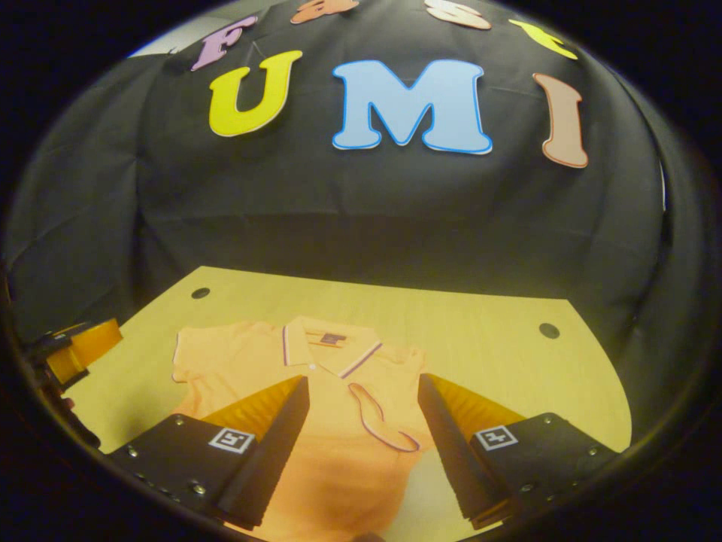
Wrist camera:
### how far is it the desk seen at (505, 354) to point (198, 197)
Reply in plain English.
I'd say 35 inches.

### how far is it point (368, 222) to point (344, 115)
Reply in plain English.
I'd say 12 inches.

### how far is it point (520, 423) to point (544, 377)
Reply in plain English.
I'd say 14 inches.

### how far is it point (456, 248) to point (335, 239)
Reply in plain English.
I'd say 11 inches.

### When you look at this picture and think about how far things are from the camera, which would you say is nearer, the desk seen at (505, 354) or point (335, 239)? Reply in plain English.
I'd say the desk seen at (505, 354).

